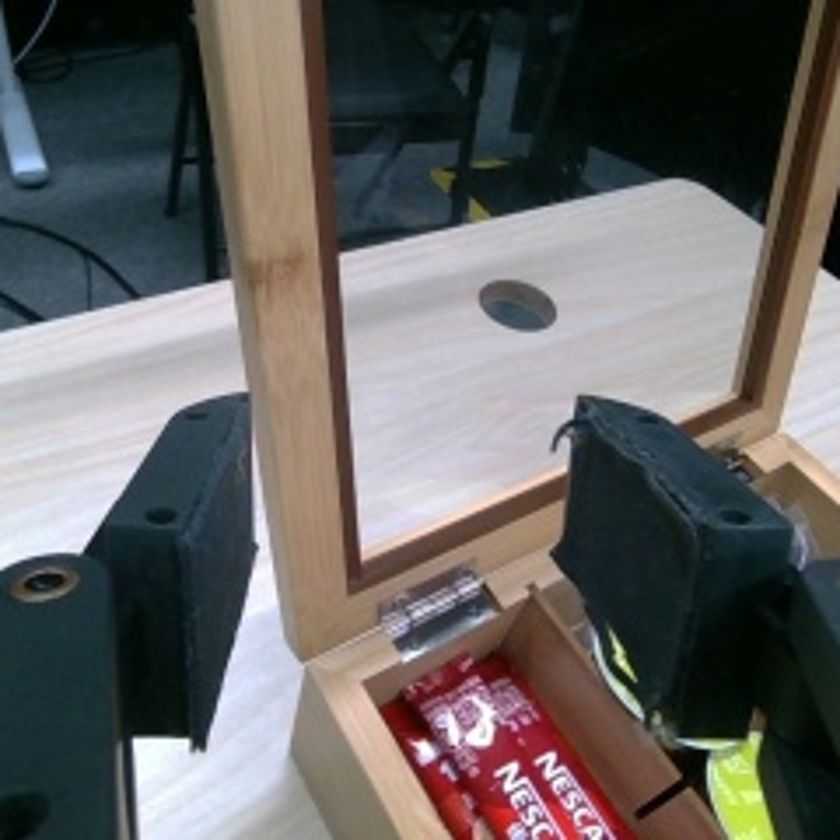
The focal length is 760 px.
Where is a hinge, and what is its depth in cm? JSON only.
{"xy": [446, 603], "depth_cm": 24.4}
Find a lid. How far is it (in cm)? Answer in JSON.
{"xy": [428, 341], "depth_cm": 21.5}
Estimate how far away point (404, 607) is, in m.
0.24
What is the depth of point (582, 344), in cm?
25.3
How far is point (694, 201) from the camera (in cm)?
25.4
